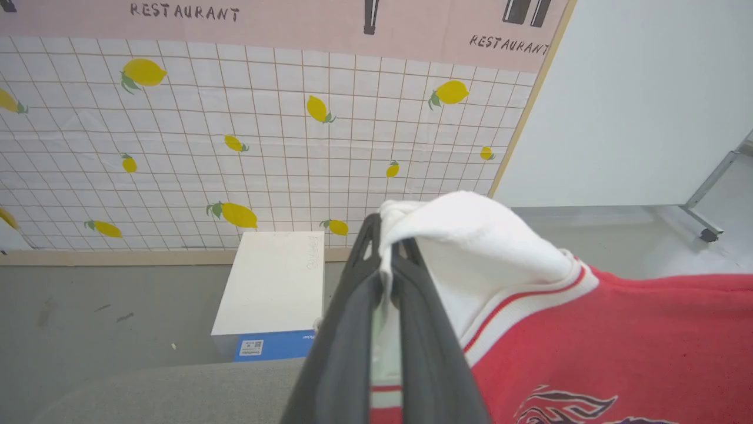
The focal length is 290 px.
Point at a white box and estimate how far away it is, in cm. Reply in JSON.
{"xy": [270, 289], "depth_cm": 67.2}
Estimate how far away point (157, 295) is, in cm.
77.8
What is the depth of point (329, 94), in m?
0.586
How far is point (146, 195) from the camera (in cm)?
68.1
